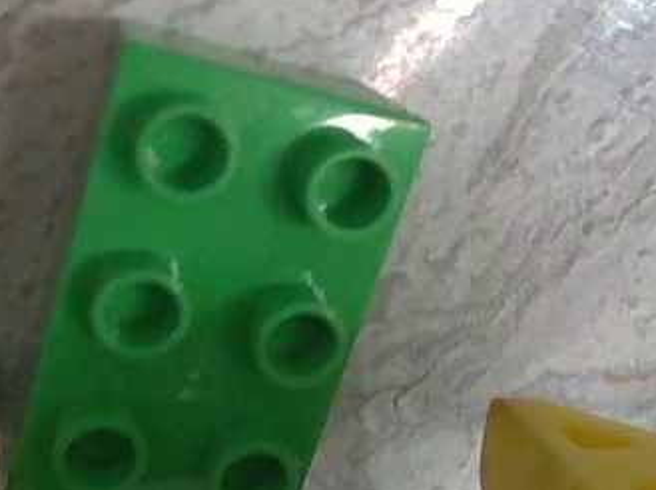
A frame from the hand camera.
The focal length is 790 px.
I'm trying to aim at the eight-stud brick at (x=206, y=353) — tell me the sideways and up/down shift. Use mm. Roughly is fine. Needs 3 mm left and 19 mm up to point at the eight-stud brick at (x=206, y=353).
